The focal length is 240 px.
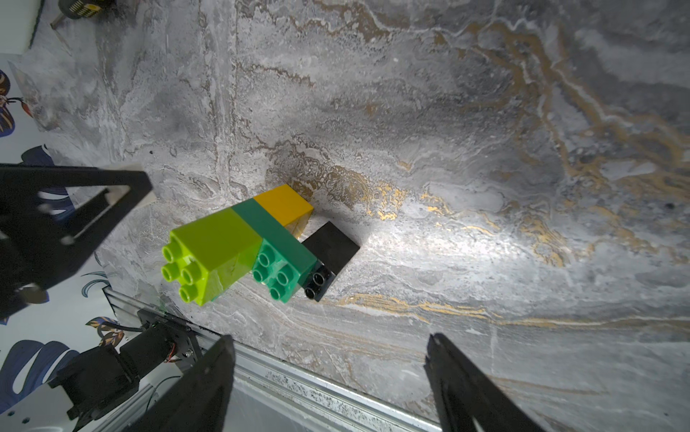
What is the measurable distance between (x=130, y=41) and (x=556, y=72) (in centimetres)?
35.8

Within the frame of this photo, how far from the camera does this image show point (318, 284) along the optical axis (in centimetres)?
16.0

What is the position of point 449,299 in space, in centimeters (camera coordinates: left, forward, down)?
(-7.8, 16.3, 5.6)

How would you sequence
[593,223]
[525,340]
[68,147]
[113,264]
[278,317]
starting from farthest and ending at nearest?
[113,264]
[68,147]
[278,317]
[525,340]
[593,223]

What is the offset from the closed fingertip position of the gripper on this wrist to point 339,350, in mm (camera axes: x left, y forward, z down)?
(-4, 140, 76)

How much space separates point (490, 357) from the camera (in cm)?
16.1

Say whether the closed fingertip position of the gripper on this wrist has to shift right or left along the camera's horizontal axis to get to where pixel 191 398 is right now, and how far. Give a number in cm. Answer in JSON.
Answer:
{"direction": "left", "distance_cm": 4.0}

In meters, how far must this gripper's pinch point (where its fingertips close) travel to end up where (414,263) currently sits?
0.093

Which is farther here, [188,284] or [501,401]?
[188,284]

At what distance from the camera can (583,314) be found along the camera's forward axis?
0.421 ft

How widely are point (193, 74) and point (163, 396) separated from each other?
0.237m

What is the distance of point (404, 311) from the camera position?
0.184 meters

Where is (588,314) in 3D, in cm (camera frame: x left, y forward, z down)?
(-13.4, 12.7, 5.1)

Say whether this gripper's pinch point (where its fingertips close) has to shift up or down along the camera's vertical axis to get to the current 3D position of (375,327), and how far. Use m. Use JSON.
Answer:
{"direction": "down", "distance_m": 0.041}

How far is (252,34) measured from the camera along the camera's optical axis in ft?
0.578

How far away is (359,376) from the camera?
0.232 metres

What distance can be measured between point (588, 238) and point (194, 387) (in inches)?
6.87

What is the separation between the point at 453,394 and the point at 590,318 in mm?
108

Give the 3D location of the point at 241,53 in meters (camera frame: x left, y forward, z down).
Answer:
(0.071, 0.186, -0.113)

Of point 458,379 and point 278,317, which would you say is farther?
point 278,317

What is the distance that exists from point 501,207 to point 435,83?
7.3 cm

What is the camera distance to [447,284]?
0.161 m

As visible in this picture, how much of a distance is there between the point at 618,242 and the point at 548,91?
7.4 cm

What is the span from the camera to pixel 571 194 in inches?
4.56

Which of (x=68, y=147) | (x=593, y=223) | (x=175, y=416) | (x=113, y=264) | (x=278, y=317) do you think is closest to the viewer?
(x=175, y=416)

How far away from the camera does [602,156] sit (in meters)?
0.107
